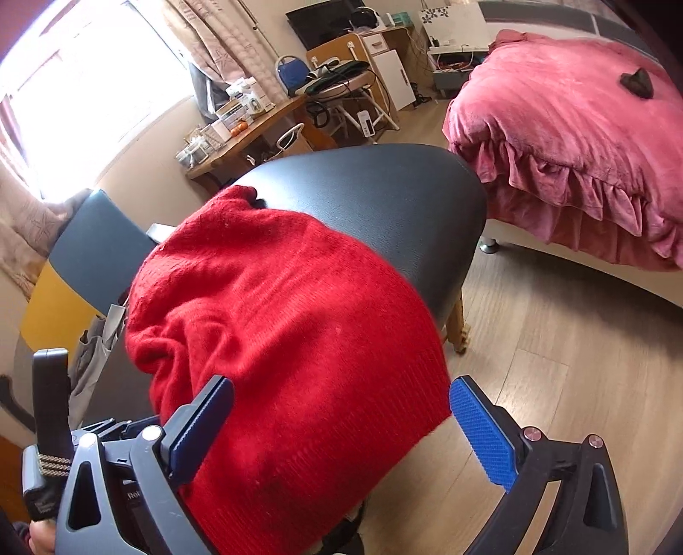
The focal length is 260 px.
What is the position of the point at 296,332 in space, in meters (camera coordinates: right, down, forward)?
(-0.030, 0.023, 0.171)

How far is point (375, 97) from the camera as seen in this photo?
1.312 m

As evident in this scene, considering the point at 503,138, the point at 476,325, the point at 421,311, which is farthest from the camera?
the point at 476,325

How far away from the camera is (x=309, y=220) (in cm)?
23.7

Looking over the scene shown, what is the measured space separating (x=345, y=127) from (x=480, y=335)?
1.335m

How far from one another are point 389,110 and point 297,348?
72.03 inches

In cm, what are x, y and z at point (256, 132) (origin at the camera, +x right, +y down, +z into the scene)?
(-33.1, -64.3, 84.3)

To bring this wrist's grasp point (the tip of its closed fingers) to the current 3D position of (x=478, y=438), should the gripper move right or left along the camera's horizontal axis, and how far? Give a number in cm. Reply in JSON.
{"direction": "right", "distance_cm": 4.9}

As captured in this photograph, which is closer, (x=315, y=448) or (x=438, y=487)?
(x=315, y=448)

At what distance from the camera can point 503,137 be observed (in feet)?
1.104

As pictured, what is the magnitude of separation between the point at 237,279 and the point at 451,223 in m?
0.217

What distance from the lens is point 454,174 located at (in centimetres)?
25.0

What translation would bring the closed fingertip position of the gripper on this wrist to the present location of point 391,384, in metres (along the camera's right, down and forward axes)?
(0.029, 0.016, 0.022)

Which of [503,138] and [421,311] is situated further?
[503,138]

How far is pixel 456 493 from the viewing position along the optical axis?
1.391 feet

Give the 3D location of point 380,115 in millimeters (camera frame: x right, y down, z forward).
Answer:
(241, -1137, 1342)

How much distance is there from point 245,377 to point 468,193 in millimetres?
264

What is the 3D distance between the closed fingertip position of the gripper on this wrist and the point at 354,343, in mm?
31

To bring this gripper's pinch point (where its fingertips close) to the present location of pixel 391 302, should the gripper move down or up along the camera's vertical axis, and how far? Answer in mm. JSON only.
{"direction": "up", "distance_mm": 33}

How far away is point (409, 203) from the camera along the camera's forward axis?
9.86 inches

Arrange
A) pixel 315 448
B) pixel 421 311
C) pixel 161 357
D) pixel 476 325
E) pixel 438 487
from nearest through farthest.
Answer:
pixel 315 448, pixel 421 311, pixel 161 357, pixel 438 487, pixel 476 325

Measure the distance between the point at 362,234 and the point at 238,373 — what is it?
169 millimetres

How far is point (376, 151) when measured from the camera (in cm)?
33.9

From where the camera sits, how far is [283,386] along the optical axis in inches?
6.19

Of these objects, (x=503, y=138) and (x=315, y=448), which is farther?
(x=503, y=138)

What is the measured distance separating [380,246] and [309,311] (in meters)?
0.098

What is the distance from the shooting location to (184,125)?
98.3 centimetres
